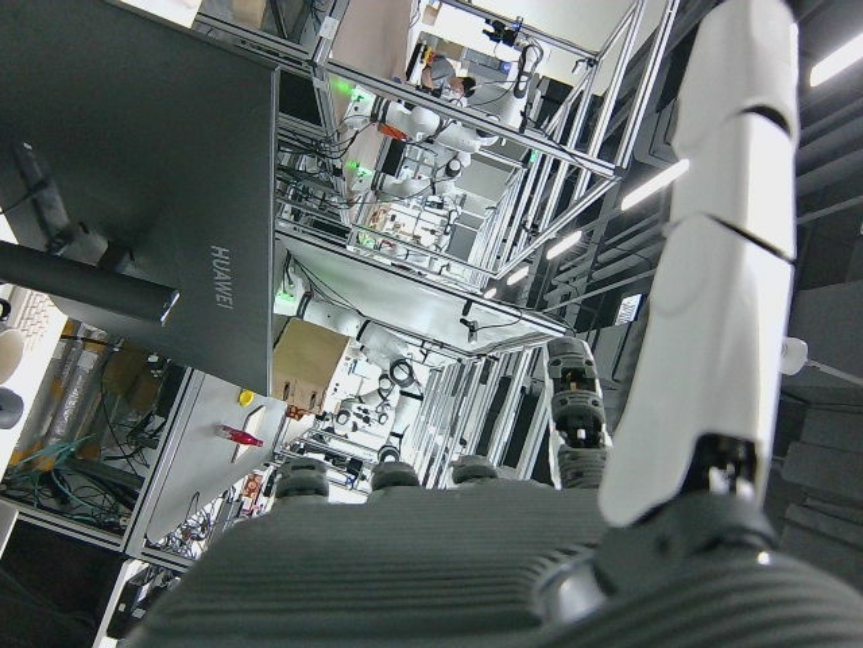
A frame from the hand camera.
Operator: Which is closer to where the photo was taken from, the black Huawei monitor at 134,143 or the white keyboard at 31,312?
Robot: black Huawei monitor
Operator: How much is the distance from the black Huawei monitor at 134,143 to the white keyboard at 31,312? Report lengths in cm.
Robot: 55.9
